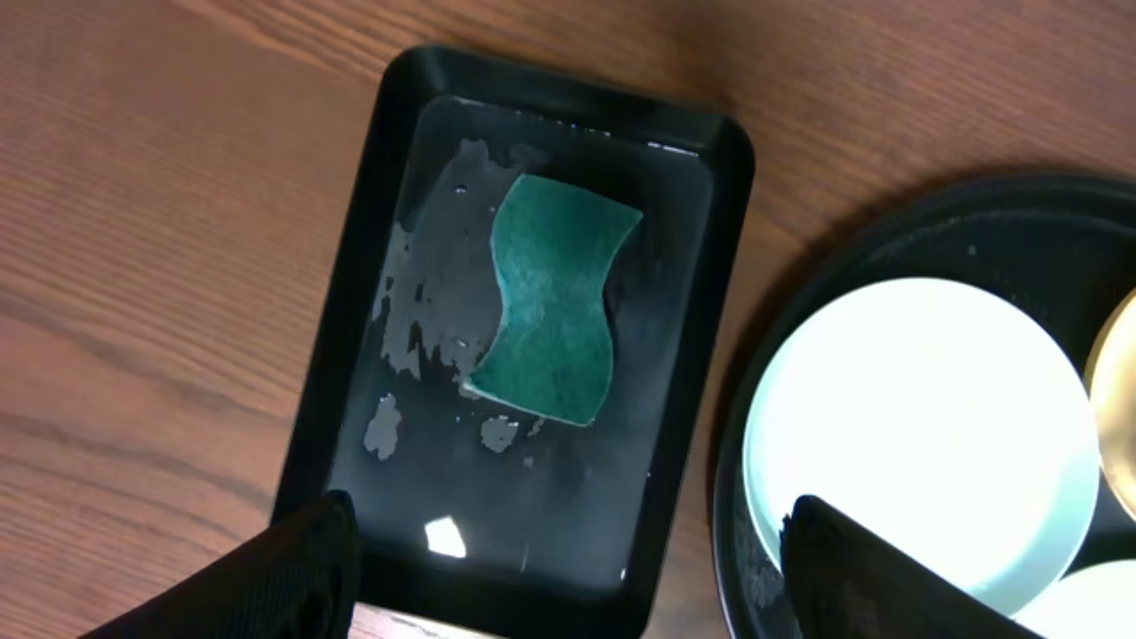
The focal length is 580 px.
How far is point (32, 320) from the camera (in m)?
0.313
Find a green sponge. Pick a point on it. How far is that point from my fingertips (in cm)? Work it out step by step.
Where the fingertips would meet: pixel (566, 524), depth ≈ 9.5 cm
Green sponge: pixel (561, 228), depth ≈ 28.6 cm
Ahead = object depth - fingertip depth = 28.6 - 9.5 = 19.1 cm
Right of the fingertips ≈ -0.4 cm
Down from the fingertips ≈ -7.9 cm
Distance = √(ahead² + right² + down²) = √(19.1² + (-0.4)² + (-7.9)²) = 20.7 cm
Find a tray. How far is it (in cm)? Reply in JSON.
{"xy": [1026, 236], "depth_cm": 31.6}
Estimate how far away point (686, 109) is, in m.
0.281
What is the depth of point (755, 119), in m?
0.322
